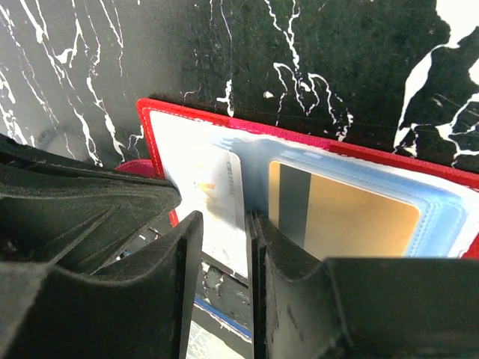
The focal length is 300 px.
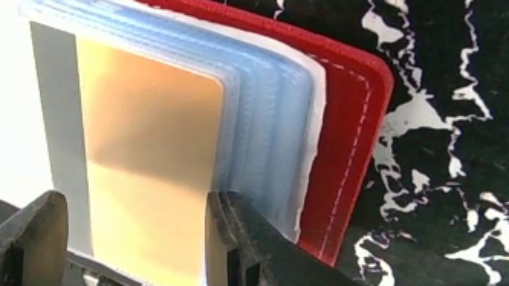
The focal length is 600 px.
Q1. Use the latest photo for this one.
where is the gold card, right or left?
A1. Left.

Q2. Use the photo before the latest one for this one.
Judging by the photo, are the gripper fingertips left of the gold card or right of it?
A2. Left.

